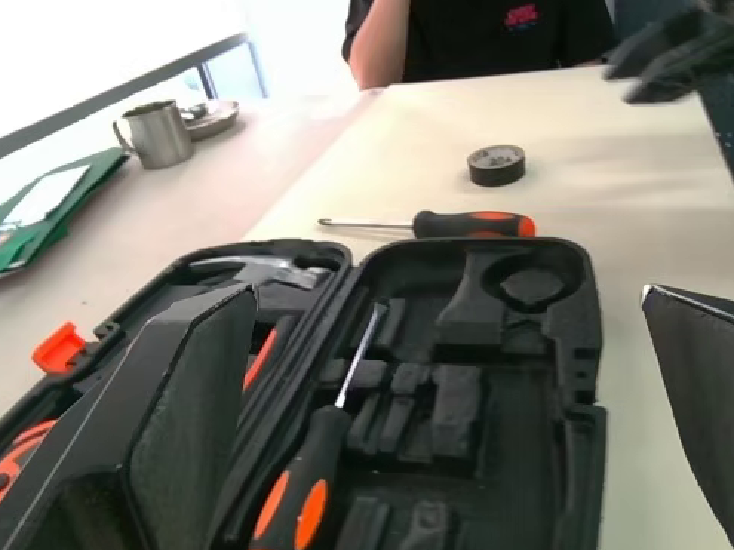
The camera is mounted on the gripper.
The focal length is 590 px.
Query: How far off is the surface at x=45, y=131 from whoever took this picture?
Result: about 98.6cm
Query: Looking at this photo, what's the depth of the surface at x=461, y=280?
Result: about 32.9cm
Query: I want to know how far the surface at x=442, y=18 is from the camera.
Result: about 92.0cm
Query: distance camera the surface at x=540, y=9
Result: about 88.8cm
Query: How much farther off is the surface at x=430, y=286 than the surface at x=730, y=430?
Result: about 28.3cm
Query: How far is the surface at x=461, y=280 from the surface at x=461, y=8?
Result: about 71.8cm
